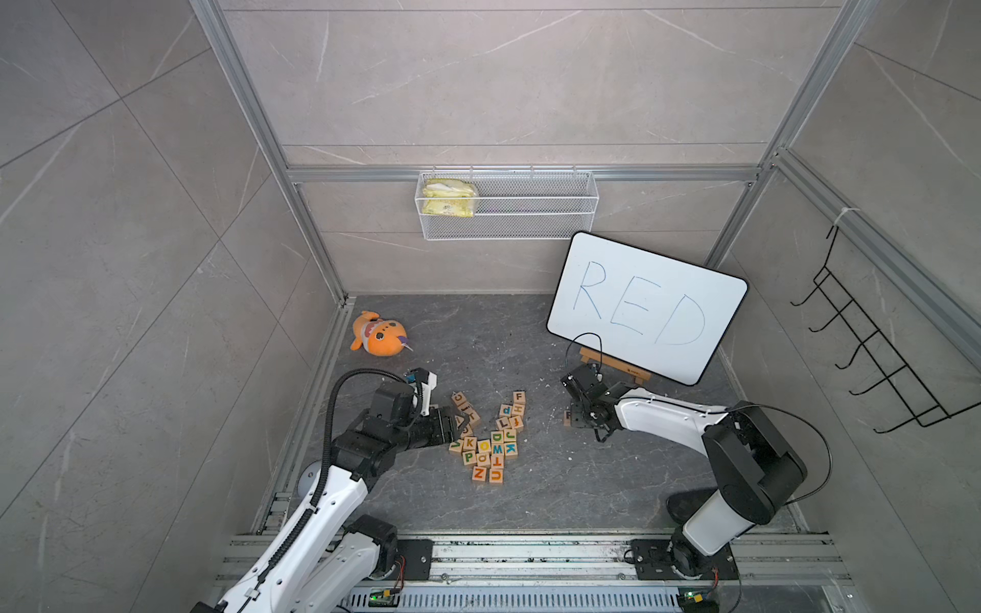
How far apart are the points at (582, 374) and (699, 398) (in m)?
0.45
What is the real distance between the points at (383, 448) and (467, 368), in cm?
51.0
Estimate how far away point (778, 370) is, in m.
0.96
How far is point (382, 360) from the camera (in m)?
1.08
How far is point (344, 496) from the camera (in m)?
0.49
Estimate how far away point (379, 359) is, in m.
1.08
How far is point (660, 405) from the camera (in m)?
0.59
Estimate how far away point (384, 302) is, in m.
1.22
